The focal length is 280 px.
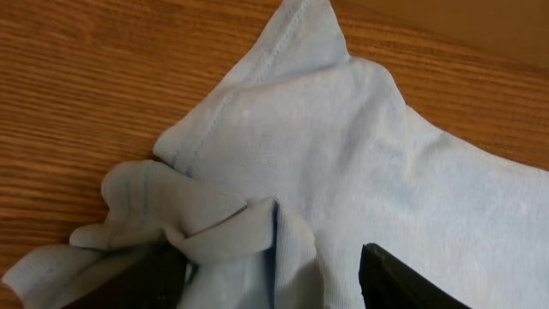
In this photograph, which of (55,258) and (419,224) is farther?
(419,224)

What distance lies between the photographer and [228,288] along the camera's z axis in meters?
0.10

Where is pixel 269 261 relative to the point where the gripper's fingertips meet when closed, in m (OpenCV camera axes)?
(-0.001, 0.009, 0.017)

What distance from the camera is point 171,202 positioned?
0.347 ft

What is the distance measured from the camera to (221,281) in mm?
105

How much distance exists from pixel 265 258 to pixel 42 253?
0.08 metres

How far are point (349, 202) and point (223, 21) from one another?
4.82 inches

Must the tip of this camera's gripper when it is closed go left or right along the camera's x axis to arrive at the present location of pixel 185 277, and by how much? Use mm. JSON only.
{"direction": "left", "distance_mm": 32}

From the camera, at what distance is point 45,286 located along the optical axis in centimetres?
9.4

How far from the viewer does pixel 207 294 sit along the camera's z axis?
102 mm

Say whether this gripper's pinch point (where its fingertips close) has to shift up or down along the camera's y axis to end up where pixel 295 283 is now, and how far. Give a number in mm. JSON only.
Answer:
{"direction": "down", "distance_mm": 17}

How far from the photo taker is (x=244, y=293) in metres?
0.11

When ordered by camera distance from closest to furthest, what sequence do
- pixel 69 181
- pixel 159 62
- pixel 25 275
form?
pixel 25 275 < pixel 69 181 < pixel 159 62

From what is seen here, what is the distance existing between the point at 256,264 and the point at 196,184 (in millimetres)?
40

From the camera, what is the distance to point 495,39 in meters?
0.20

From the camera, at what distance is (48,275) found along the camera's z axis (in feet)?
0.31

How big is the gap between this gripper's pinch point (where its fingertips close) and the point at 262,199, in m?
0.03

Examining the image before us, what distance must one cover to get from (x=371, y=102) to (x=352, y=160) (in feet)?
0.11

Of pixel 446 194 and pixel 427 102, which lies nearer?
pixel 446 194

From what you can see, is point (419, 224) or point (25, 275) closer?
point (25, 275)

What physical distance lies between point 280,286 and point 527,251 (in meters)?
0.15

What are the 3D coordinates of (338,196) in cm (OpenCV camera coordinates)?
(2.9, 1.9, 12.8)

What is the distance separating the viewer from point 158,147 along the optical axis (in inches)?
4.59

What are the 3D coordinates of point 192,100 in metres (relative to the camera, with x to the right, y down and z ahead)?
(-0.041, -0.027, 0.139)

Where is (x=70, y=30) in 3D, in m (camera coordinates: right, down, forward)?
(-0.100, -0.061, 0.134)

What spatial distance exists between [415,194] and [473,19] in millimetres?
136

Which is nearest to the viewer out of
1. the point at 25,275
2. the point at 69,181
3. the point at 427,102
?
the point at 25,275
